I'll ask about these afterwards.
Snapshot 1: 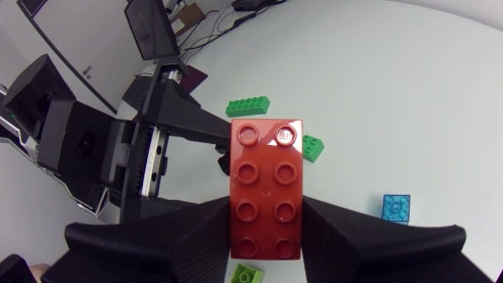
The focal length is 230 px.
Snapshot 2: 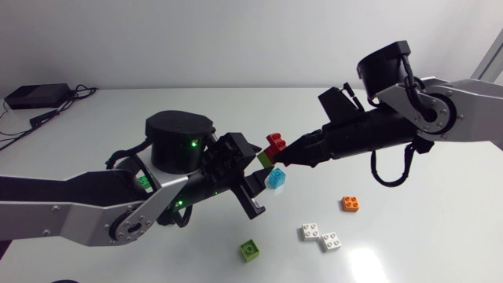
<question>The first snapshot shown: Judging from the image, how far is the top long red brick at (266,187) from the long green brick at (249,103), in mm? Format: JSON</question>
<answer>{"result_mm": 387}</answer>
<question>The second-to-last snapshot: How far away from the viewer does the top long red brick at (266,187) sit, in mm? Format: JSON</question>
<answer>{"result_mm": 95}</answer>
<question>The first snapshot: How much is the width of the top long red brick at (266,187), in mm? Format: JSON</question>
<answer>{"result_mm": 31}</answer>
